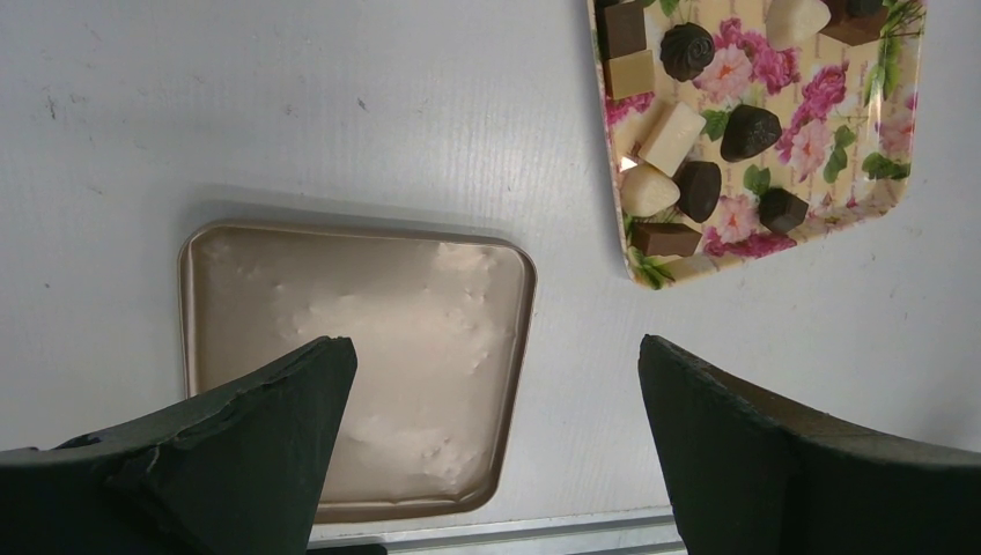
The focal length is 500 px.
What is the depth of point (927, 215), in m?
0.371
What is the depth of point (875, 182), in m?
0.344
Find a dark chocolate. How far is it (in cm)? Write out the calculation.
Position in the image: (754, 130)
Endpoints: (744, 158), (761, 109)
Apparent size = √((761 - 744)² + (158 - 109)²) = 52 px
Physical size ≈ 2.9 cm
Distance = focal length × physical size / apparent size = 500 × 2.9 / 52 = 27.9 cm
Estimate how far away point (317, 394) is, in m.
0.123
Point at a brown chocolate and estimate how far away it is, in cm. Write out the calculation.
Position in the image: (662, 239)
Endpoints: (632, 239), (700, 239)
Apparent size = 700 - 632 = 68 px
Physical size ≈ 4.1 cm
Distance = focal length × physical size / apparent size = 500 × 4.1 / 68 = 30.1 cm
